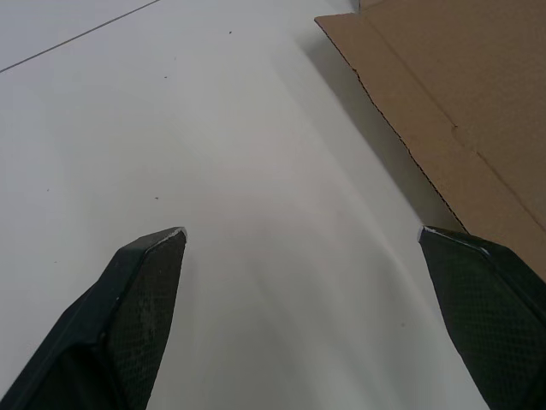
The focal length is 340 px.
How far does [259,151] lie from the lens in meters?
0.15

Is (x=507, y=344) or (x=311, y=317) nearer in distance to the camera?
(x=507, y=344)

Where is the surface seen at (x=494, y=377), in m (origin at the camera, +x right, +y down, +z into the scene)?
(0.044, 0.034, 0.066)

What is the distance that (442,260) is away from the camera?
0.09 meters

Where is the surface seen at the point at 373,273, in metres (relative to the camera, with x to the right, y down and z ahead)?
(0.037, 0.025, 0.124)

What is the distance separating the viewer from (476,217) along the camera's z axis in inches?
4.69

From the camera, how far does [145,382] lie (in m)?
0.07

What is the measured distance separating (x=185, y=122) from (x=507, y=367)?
0.14 meters

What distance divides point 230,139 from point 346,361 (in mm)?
98

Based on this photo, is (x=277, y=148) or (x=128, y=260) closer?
(x=128, y=260)

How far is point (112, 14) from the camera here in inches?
6.88

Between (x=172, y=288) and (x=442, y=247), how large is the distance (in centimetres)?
7.1

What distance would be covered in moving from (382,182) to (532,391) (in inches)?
3.54

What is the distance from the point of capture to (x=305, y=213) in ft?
0.44

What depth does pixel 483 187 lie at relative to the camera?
12.7 centimetres

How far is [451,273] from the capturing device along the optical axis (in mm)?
83

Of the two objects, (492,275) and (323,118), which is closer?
(492,275)

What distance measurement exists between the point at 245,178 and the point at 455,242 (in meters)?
0.08

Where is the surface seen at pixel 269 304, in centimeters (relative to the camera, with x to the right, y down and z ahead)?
(-0.1, 3.5, 12.0)

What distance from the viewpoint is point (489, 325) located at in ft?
0.22

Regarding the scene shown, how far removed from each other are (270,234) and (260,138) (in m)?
0.04
